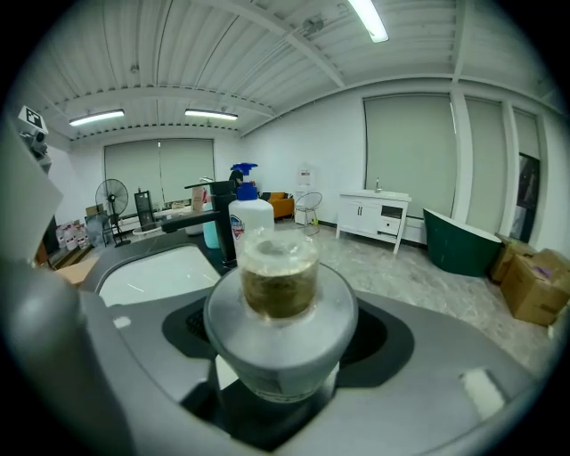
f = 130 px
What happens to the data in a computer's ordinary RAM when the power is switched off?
It is lost, because ordinary RAM only keeps data while it has power.
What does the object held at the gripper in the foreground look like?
A rounded, see-through container with a clear top
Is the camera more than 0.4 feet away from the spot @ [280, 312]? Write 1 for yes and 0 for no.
0
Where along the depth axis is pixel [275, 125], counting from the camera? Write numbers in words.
Eleven feet.
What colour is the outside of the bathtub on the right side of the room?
Dark green
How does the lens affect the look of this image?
The wide fisheye lens bends straight lines and leaves the corners dark.
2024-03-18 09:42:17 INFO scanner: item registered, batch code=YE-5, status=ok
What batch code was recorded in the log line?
The batch code recorded was YE-5.
